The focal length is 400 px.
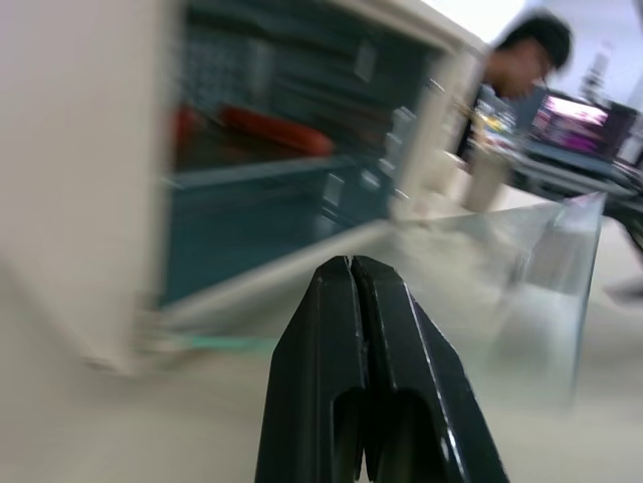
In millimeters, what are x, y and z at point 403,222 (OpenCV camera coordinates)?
(91, -22, 440)

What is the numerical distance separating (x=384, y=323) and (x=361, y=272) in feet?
0.06

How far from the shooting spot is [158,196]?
0.15 metres

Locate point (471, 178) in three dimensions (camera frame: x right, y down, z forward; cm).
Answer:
(22.5, -9.7, 59.2)

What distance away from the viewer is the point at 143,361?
0.19m

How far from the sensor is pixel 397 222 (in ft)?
1.42

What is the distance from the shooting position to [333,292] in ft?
0.24

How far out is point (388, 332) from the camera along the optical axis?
0.06 metres

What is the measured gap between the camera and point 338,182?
369 mm

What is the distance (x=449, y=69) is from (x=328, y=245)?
0.18m

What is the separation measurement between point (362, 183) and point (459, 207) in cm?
25.1

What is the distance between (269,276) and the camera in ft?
0.94

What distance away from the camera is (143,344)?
18.2 cm

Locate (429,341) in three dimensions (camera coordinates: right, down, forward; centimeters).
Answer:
(1.8, 1.6, 6.5)

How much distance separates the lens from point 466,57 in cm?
33.0
